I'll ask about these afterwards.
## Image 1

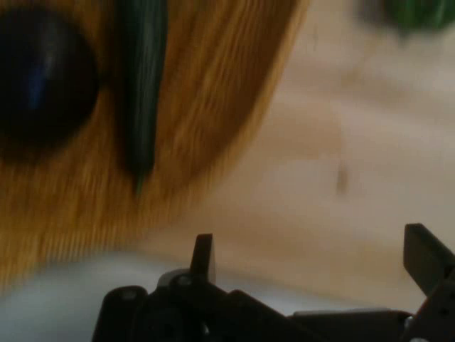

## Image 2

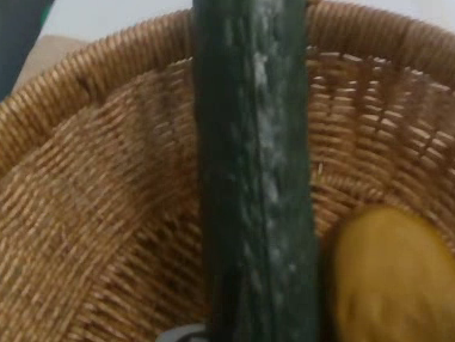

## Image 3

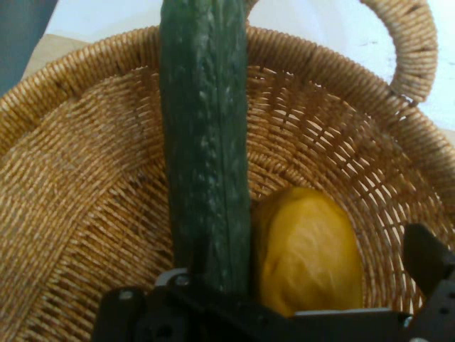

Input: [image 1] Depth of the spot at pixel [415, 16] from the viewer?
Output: 329 millimetres.
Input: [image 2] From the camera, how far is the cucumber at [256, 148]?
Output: 231 millimetres.
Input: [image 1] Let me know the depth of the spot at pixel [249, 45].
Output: 308 millimetres.
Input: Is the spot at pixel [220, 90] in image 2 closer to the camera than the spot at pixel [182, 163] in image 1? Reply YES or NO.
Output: YES.
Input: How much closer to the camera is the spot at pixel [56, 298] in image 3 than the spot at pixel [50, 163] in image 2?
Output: 47 millimetres.
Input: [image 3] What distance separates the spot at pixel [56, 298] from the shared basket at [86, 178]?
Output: 69 millimetres.
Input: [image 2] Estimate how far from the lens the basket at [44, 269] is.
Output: 299 millimetres.
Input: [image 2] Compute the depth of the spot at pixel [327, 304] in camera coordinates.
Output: 257 millimetres.
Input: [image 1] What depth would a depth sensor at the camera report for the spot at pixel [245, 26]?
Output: 312 millimetres.
